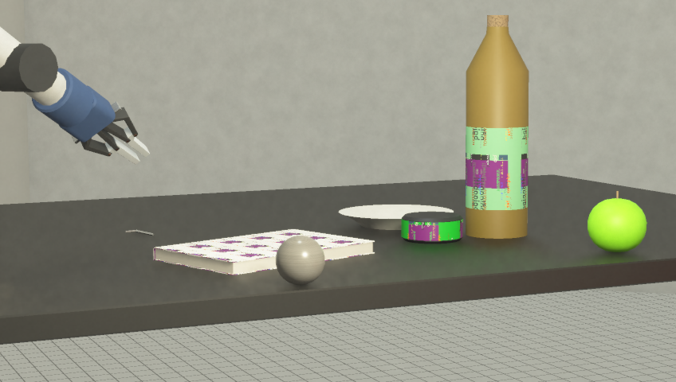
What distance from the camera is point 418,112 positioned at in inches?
202.56

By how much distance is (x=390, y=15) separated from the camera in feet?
16.856

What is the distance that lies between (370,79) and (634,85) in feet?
3.202

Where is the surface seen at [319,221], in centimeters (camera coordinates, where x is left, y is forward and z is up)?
(2.9, 212.0, -4.7)

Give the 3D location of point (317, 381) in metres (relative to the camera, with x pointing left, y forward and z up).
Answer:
(0.055, 3.710, -0.513)

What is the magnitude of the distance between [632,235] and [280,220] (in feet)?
1.961

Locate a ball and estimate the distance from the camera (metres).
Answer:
(300, 260), 1.549 metres

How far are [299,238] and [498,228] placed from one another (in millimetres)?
451

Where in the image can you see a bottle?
[497, 137]

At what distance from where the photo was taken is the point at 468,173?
6.395ft

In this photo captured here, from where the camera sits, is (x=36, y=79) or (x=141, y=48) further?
(x=141, y=48)

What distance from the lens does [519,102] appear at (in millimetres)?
1917

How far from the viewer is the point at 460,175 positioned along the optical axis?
201.62 inches

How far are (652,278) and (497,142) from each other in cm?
30.5

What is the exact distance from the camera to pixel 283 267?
1.557 meters

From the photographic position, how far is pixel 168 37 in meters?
5.424

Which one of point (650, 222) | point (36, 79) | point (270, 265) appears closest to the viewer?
point (270, 265)

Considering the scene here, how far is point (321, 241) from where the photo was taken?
180.3 centimetres

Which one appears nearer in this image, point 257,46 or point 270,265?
point 270,265
